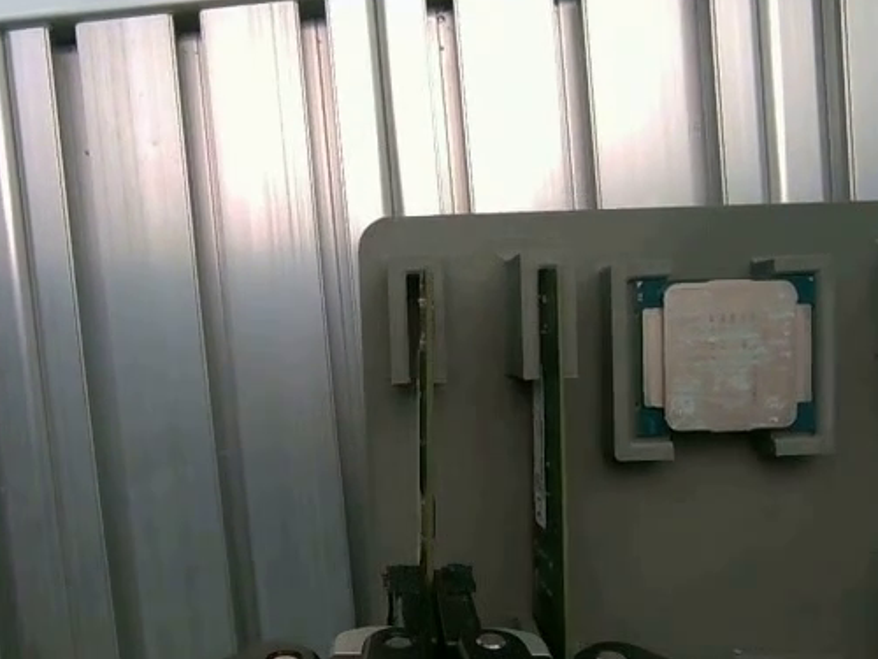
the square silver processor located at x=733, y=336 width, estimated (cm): 3.9
